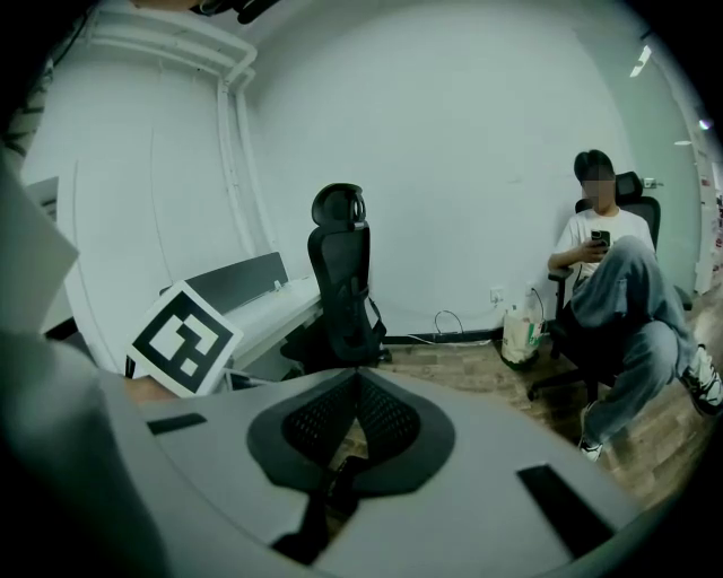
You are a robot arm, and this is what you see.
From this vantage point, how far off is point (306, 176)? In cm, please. Approximately 108.4 cm
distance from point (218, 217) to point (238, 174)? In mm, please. Approximately 409 mm
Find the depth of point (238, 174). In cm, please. Approximately 100.7 cm
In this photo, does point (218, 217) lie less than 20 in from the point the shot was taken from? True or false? False
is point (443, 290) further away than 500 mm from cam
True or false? True
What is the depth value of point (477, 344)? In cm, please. Approximately 107.9 cm
